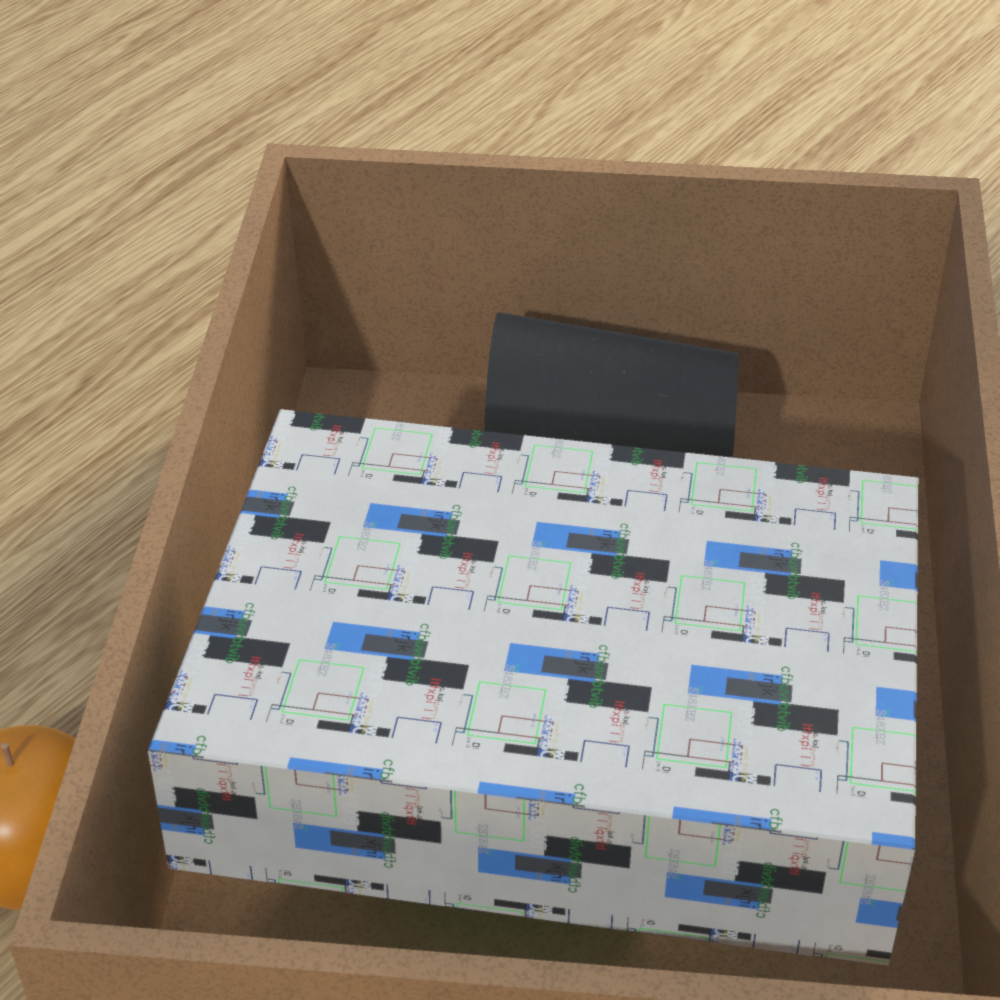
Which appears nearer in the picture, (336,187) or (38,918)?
(38,918)

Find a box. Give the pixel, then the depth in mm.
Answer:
[558,686], 597 mm

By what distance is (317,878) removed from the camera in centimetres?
60.7

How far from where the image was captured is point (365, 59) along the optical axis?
1115 millimetres

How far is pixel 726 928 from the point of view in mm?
590

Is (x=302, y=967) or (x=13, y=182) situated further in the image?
(x=13, y=182)

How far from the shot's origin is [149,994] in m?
0.573

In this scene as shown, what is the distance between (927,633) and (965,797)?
0.109 meters

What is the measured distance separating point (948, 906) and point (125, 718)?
0.298 meters

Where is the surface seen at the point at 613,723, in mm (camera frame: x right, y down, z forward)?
(34, 66, 586)

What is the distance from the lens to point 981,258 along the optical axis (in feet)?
2.571

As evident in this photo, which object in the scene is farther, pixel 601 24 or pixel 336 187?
pixel 601 24

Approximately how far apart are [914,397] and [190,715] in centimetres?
43.1

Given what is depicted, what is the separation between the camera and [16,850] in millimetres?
673

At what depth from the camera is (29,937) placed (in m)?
0.564

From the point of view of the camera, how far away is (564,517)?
653 mm

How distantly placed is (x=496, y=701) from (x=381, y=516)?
9.0 centimetres

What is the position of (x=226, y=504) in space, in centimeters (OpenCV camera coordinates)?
(-10.6, 0.2, 76.7)
